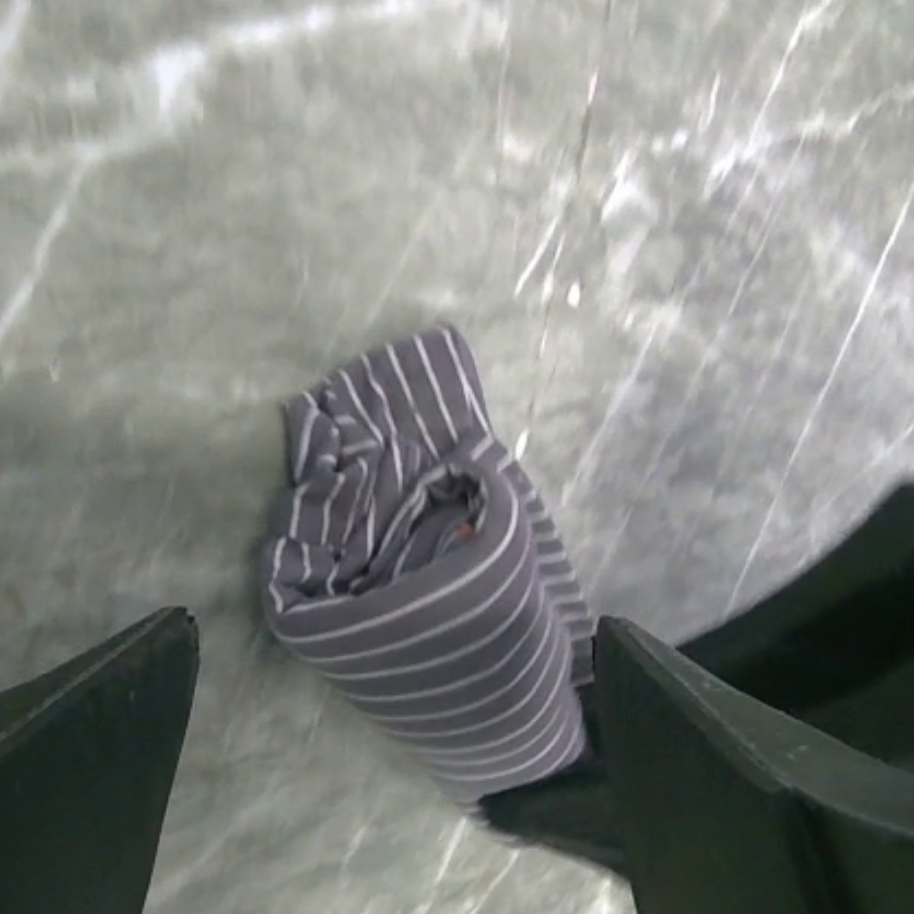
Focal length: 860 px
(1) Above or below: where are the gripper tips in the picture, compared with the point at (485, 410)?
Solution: Below
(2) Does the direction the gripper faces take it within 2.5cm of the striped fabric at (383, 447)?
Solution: Yes
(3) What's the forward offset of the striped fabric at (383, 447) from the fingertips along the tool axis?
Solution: 5.9cm
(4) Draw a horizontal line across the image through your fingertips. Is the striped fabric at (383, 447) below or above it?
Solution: Above
